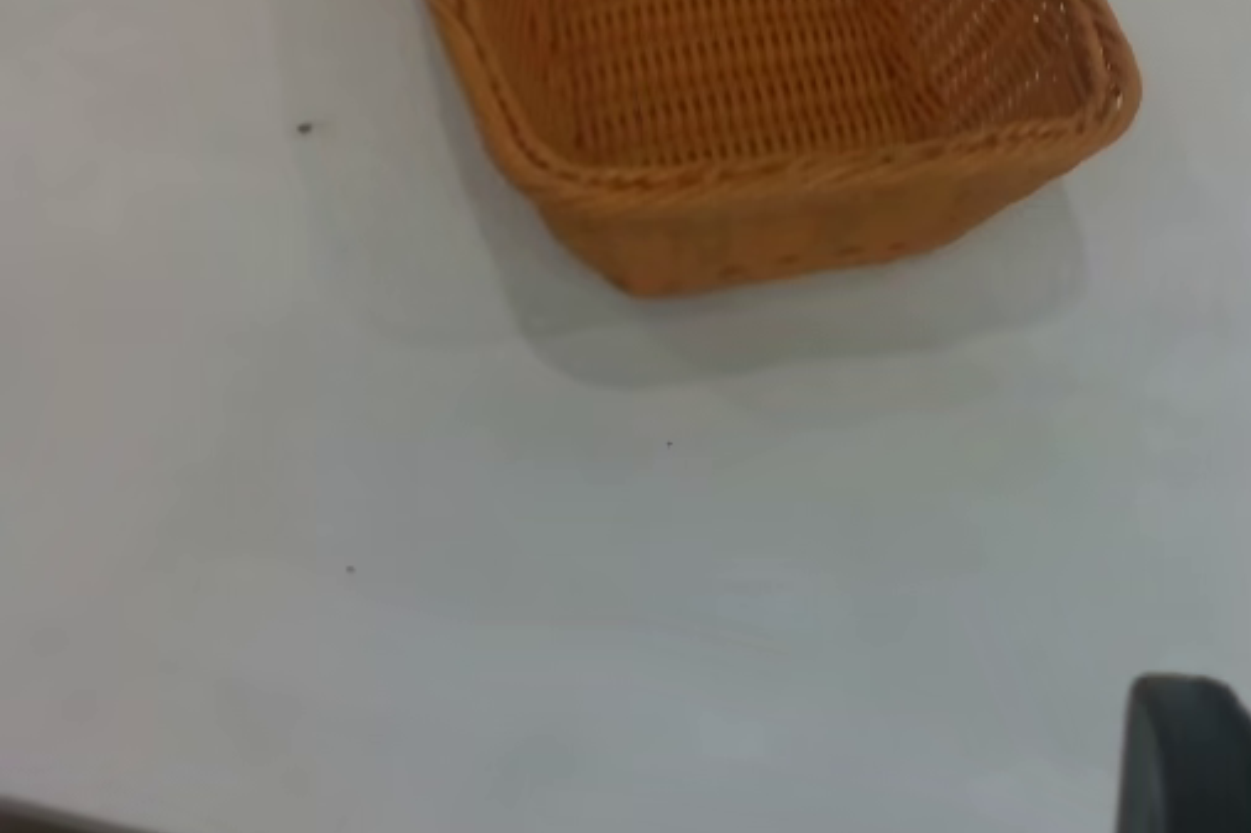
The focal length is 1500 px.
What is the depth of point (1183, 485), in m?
0.484
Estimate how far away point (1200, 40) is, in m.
0.581
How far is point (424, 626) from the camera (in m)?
0.434
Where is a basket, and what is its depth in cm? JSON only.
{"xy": [767, 40], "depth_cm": 54.9}
